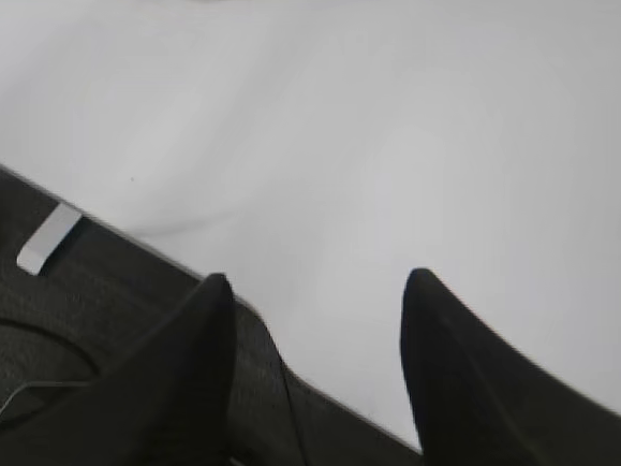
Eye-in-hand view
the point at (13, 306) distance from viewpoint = 116.4 centimeters
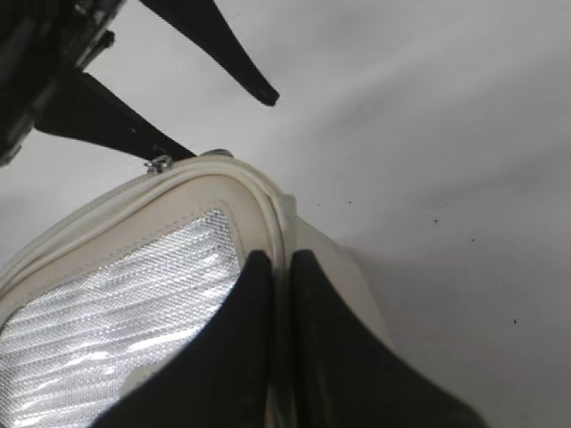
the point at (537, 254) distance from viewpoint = 23.3 centimeters
